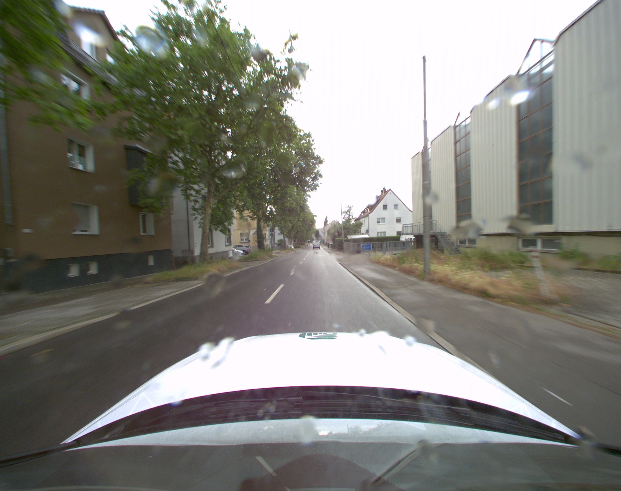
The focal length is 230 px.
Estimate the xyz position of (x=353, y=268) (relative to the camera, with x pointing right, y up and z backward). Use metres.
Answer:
(2.30, -1.44, -13.86)

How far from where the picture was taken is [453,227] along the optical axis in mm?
19607

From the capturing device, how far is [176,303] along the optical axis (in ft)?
21.1

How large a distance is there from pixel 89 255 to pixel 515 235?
2324 cm

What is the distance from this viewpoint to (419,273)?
9.33m

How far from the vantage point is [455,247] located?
1896 centimetres

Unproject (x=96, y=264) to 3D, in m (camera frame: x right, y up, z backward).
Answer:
(-11.43, -1.06, -12.17)

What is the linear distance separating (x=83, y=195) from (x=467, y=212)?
24054 millimetres

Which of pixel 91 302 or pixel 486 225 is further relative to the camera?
pixel 486 225

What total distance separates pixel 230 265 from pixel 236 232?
33714 millimetres

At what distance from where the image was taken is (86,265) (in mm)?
11572

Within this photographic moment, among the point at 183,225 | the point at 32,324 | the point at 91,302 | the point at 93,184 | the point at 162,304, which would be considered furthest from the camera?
the point at 183,225

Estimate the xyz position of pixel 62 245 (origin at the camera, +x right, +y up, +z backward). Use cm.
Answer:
(-1137, -6, -1046)

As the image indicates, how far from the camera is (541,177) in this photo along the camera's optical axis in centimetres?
1189

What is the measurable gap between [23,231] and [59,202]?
1893mm

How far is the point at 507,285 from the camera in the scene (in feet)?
18.7

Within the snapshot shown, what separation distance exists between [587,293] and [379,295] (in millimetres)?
4877

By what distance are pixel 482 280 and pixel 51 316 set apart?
1080cm

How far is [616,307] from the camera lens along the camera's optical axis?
4555mm

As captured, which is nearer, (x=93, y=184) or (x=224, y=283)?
(x=224, y=283)

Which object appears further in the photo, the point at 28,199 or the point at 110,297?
the point at 28,199

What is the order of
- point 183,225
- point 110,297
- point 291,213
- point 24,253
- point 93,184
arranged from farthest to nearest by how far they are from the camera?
point 291,213 > point 183,225 > point 93,184 > point 24,253 > point 110,297

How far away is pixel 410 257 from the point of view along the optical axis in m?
11.7
